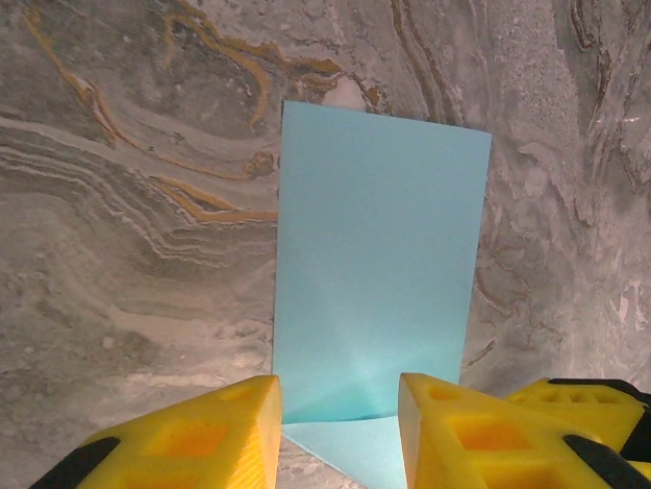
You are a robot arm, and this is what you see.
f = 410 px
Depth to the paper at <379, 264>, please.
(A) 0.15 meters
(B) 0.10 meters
A
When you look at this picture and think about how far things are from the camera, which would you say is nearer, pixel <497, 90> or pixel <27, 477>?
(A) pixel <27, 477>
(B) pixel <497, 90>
A
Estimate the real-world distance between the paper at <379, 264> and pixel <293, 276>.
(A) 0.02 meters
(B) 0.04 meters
B
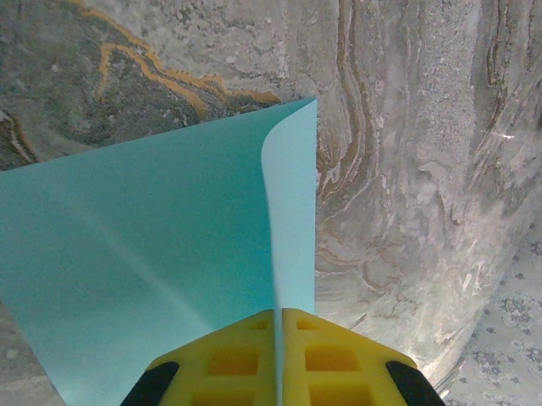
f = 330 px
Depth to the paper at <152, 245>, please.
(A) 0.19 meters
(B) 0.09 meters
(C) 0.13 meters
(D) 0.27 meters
B
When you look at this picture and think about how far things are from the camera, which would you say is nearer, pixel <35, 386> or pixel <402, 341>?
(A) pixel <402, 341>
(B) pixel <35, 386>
B
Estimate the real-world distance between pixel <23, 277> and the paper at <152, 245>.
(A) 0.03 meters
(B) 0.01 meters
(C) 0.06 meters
A
